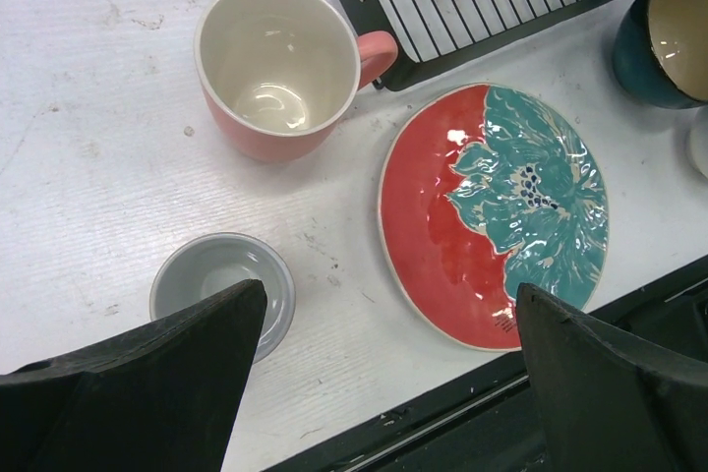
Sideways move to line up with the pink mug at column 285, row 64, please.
7.5 cm left

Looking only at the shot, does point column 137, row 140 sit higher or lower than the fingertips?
higher

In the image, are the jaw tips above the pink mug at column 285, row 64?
no

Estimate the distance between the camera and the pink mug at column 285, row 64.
28.0 cm

